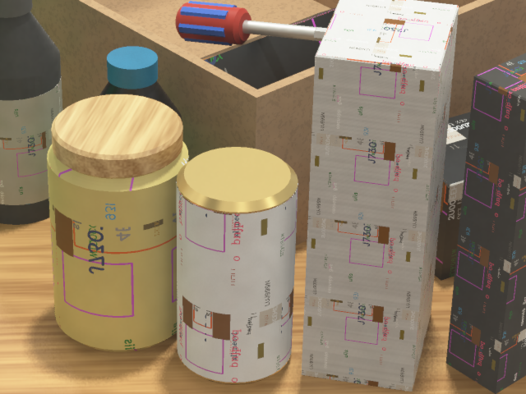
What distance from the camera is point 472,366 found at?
0.978 metres

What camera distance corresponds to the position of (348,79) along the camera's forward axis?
877 millimetres

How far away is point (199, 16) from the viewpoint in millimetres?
1217

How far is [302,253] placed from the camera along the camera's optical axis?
1.090 metres

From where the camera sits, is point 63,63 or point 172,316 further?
point 63,63

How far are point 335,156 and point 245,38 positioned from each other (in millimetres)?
331

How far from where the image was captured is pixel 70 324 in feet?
3.260

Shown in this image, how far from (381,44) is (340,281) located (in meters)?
0.138

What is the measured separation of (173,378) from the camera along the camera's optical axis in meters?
0.977

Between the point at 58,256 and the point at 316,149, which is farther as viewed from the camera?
the point at 58,256

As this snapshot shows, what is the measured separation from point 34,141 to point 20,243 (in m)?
0.066

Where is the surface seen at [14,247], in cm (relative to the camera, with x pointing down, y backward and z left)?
(3.2, -108.8, 15.7)

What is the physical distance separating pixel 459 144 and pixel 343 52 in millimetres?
214

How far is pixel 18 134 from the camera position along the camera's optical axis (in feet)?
3.529

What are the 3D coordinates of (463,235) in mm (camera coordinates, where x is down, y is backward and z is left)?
(21, -945, -110)

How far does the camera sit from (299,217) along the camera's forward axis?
3.569ft

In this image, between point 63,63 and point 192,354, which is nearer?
point 192,354
